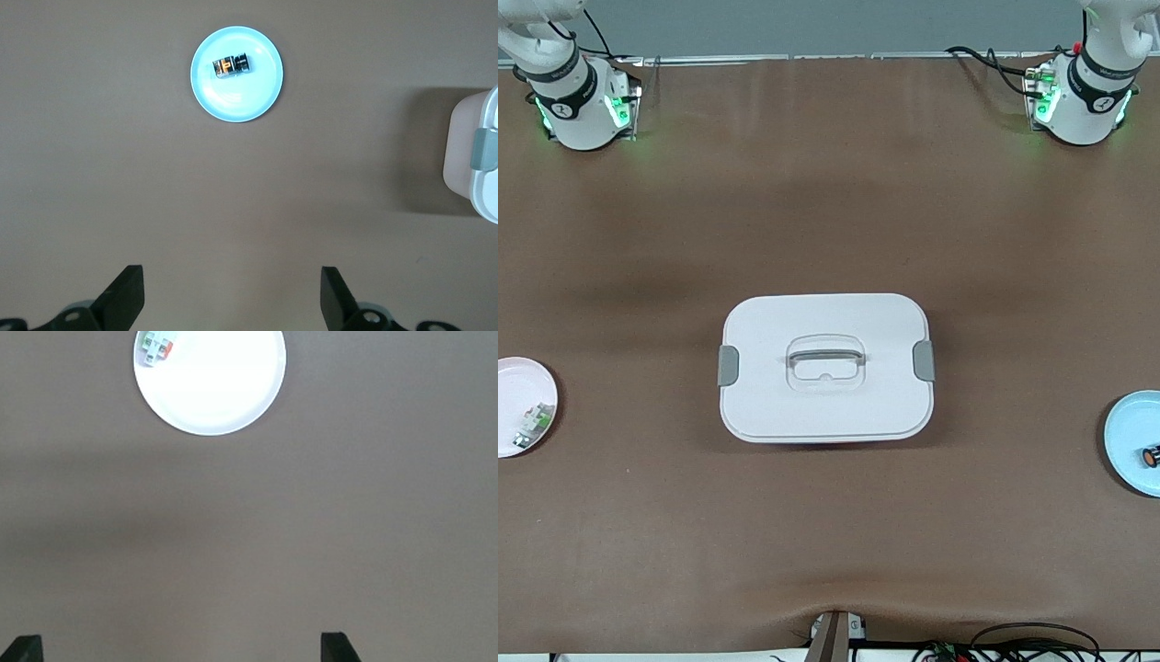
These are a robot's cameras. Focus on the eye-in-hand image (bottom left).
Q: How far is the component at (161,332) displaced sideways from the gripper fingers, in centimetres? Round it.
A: Measured sideways from the fingers, the position of the component at (161,332) is 5 centimetres to the left.
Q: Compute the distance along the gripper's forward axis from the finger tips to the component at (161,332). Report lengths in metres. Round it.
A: Projected onto the approach axis, the distance from the fingertips to the component at (161,332) comes to 0.40 metres.
